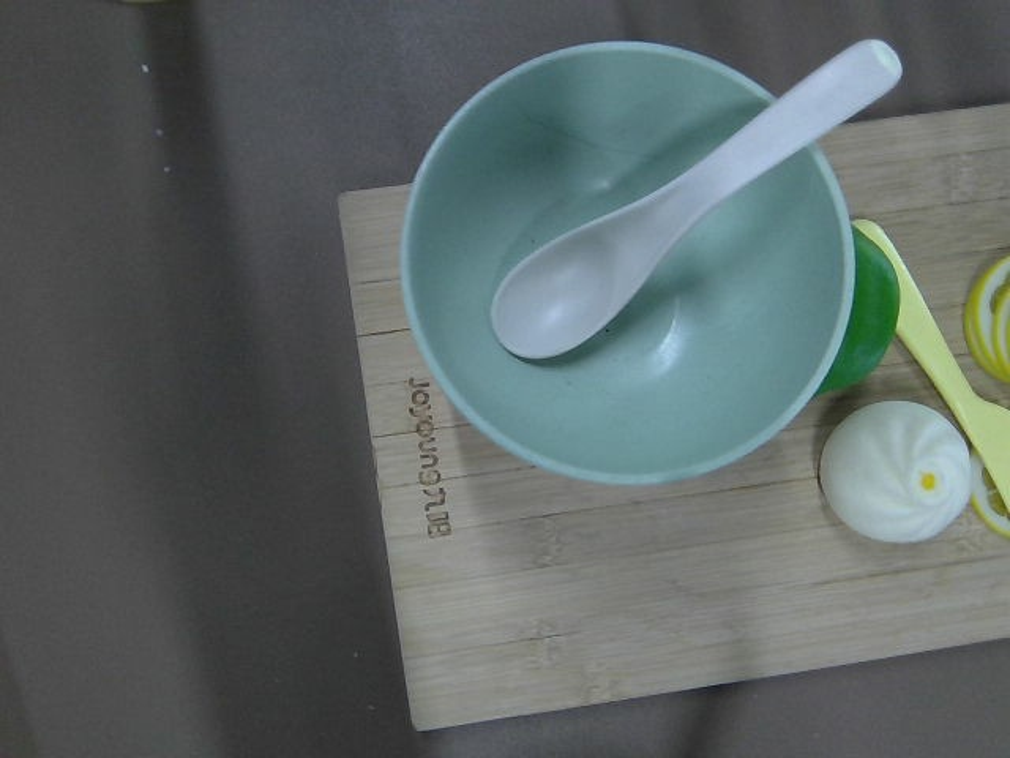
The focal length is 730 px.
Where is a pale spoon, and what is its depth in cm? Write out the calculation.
Position in the image: (663, 212)
Edges: (499, 338), (900, 60)
Apparent span = √((900 − 499)² + (338 − 60)²) = 488 px
Actual span ≈ 15.0 cm
Depth = focal length × actual span / apparent span = 730 × 15.0 / 488 = 22.4 cm
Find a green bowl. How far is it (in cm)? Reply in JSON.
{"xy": [474, 206], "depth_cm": 24.6}
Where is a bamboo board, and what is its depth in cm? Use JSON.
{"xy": [523, 602], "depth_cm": 32.2}
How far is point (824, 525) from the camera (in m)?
0.327
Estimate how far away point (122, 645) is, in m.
0.326
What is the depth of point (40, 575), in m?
0.326
